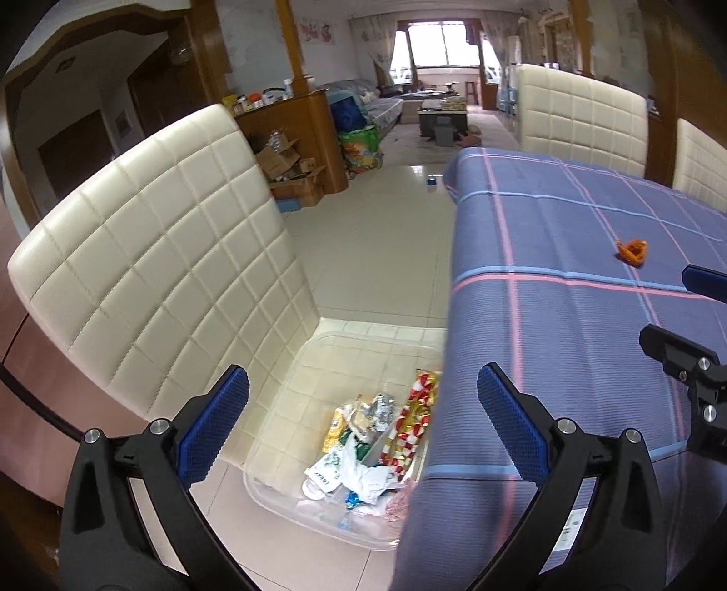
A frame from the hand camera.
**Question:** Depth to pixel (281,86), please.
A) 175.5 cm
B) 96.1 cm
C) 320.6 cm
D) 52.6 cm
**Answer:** A

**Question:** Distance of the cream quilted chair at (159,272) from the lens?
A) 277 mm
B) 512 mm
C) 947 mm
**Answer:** A

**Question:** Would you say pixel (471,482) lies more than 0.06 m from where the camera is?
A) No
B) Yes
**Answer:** B

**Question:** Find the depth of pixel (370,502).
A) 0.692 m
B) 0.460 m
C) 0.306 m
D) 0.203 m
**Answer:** C

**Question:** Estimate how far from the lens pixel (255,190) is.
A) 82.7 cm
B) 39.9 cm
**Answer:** B

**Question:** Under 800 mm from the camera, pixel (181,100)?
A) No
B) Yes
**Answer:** A

